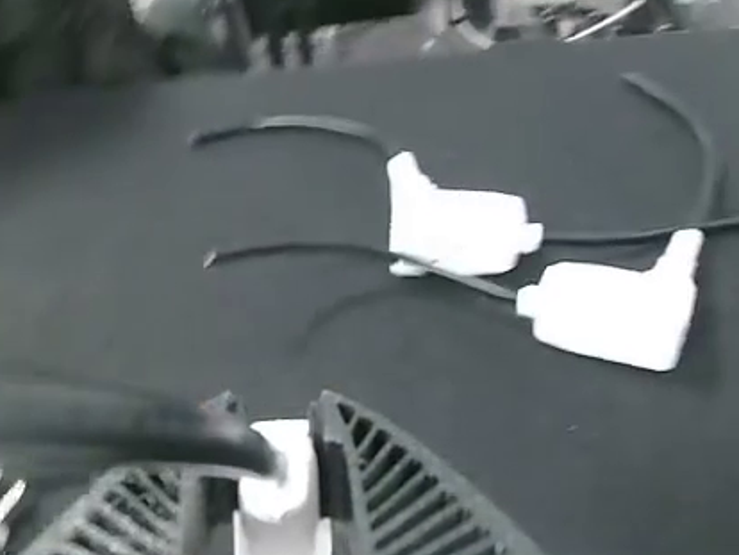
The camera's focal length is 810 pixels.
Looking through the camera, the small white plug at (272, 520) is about 116 mm away.
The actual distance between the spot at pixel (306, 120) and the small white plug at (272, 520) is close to 311 mm.
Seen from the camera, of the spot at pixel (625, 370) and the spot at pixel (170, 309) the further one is the spot at pixel (170, 309).
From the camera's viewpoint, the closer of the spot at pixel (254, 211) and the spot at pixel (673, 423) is the spot at pixel (673, 423).
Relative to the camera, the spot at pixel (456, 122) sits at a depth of 394 mm.
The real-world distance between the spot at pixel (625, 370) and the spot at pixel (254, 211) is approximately 176 mm.
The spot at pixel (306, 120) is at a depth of 405 mm.
